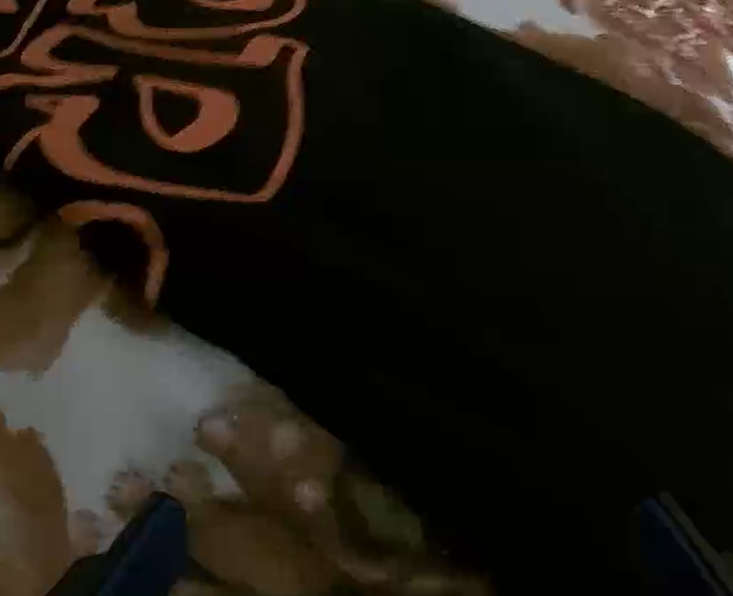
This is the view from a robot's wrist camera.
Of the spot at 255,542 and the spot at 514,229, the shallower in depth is the spot at 255,542.
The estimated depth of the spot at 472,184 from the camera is 188 mm.
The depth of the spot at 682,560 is 80 mm.
